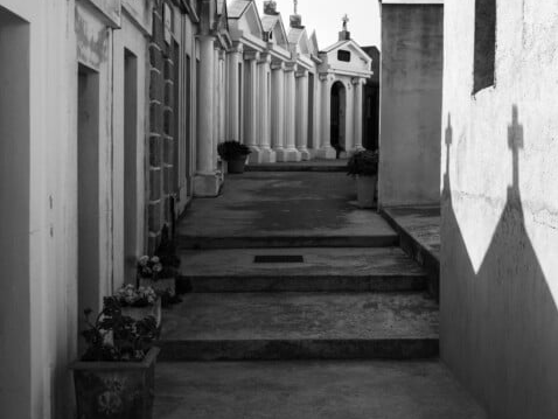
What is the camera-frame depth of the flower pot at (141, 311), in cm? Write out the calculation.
Edge pixels: (124, 311), (162, 311)
Actual size across the view ≈ 27.6 cm
Apparent size = 162 − 124 = 38 px
Focal length ≈ 900 px
Distance from the camera = focal length × actual size / apparent size = 900 × 27.6 / 38 = 653.7 cm
